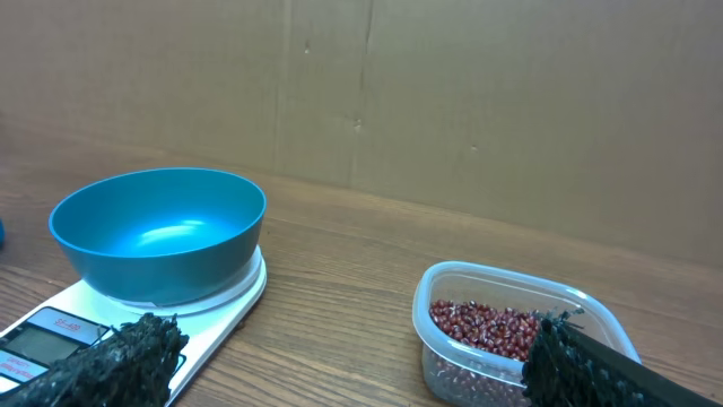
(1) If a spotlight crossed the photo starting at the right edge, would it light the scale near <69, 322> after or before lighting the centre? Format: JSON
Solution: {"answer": "after"}
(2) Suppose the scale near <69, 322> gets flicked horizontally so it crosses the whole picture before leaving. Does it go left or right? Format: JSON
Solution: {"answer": "right"}
